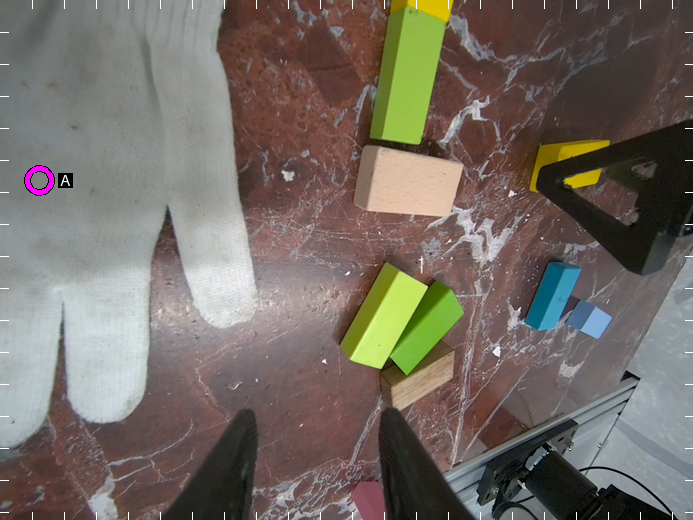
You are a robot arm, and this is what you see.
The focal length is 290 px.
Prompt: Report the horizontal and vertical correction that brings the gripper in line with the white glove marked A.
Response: left 3.7 in and up 2.6 in

